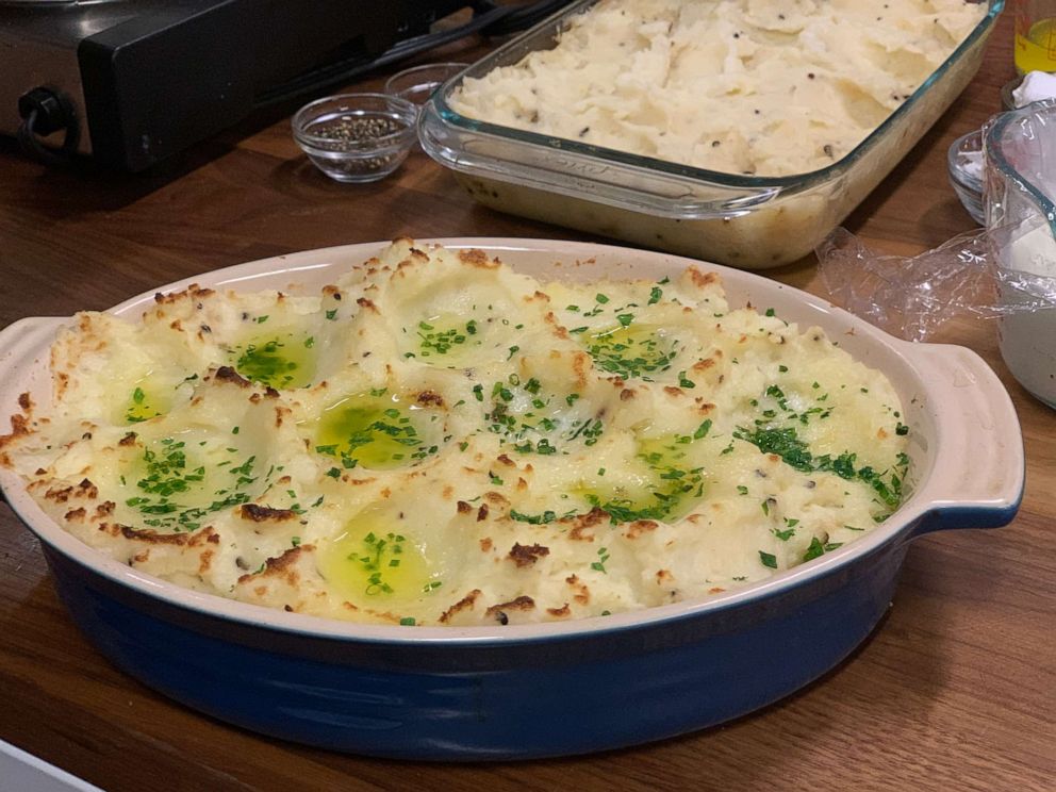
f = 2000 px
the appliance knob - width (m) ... 0.042
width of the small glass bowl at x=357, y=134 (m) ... 0.070
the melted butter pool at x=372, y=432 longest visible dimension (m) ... 0.048
